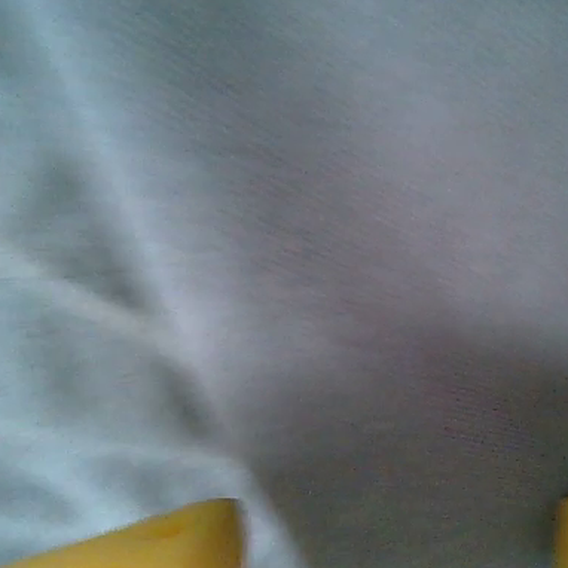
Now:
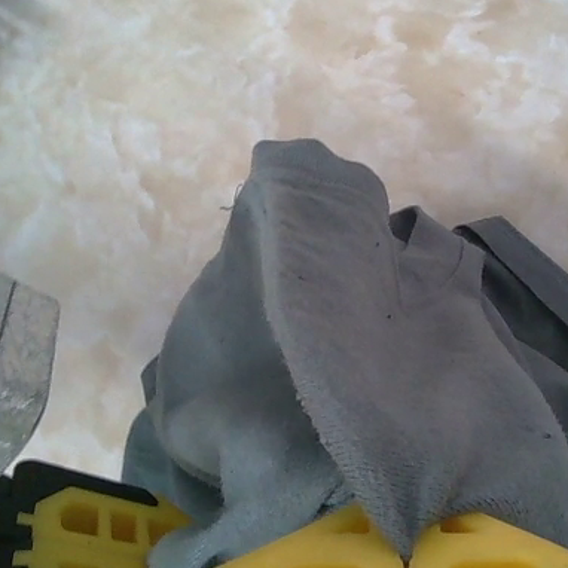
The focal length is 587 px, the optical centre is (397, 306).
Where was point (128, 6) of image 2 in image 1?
out of view
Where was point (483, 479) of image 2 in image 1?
moved
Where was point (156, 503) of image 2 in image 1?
moved
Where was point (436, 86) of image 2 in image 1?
out of view
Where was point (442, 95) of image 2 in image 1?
out of view
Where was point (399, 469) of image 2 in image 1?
moved
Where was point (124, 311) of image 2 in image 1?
out of view
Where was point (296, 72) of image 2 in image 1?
out of view
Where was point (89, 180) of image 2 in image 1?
out of view
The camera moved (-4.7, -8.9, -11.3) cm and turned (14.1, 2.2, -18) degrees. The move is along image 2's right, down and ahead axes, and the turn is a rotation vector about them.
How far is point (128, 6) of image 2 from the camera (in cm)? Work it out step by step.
Same point in image 1: out of view, so can't triangulate
Estimated depth ≈ 41.8 cm
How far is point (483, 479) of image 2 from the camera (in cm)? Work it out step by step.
Same point in image 1: it moved, so can't triangulate
Estimated depth ≈ 8.9 cm
